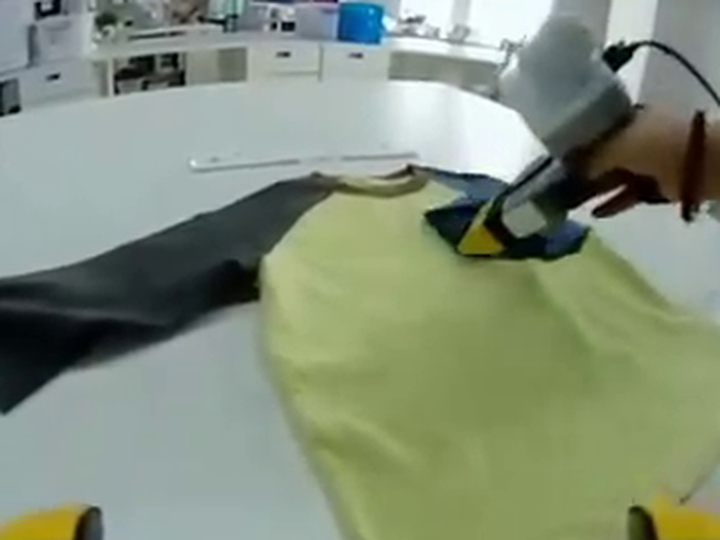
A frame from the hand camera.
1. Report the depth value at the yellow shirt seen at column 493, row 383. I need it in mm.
Approximately 261 millimetres.
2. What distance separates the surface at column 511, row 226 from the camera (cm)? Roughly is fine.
Approximately 32 centimetres.
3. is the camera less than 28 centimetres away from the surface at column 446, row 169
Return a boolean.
False
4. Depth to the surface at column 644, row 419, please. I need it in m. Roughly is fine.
Approximately 0.24 metres.
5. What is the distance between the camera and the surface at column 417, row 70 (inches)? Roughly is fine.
Approximately 117 inches.
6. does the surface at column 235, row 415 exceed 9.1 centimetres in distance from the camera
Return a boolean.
True
